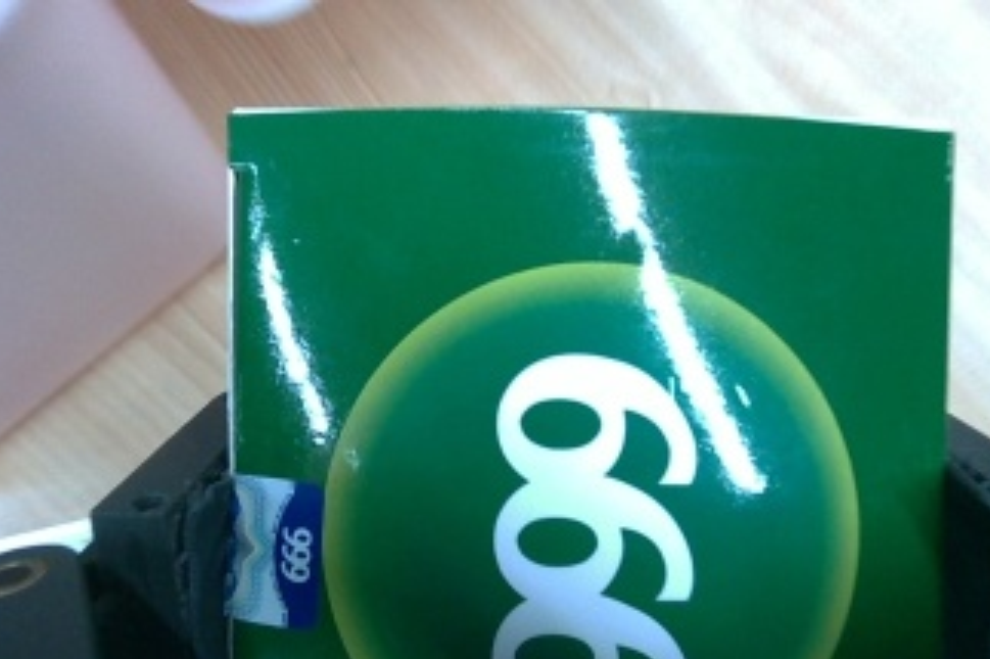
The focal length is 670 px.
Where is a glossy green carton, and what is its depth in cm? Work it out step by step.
Position in the image: (590, 311)
Edges: (234, 421), (942, 421)
Size in the image = 942 - 234 = 708 px
Real size: about 7.7 cm
Distance = focal length * real size / size in the image = 670 * 7.7 / 708 = 7.3 cm
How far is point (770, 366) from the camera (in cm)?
7.1
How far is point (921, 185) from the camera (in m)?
0.071
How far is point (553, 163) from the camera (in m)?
0.070
